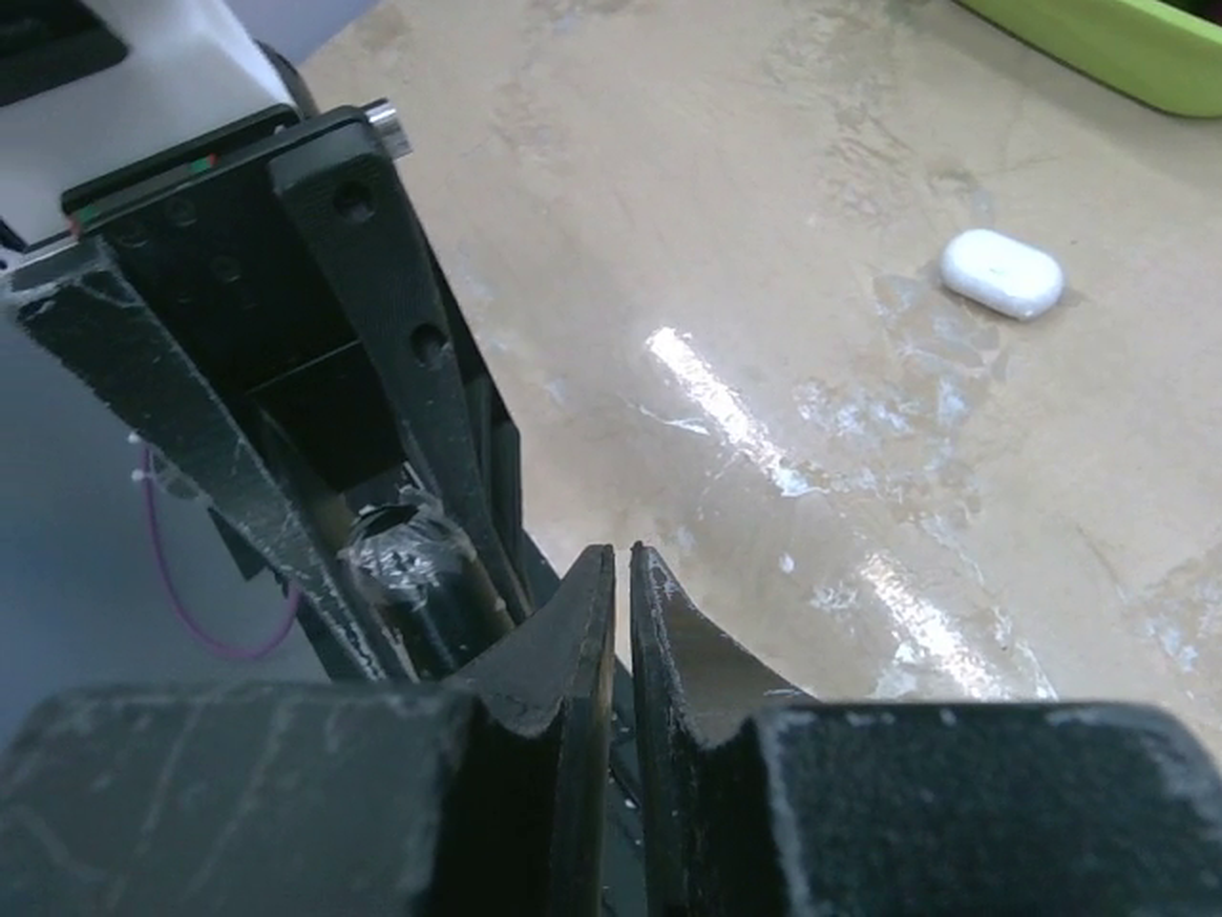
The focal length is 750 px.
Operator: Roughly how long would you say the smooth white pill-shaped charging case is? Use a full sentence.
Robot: The length of the smooth white pill-shaped charging case is about 0.067 meters.
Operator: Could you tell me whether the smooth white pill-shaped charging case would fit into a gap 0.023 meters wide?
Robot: No.
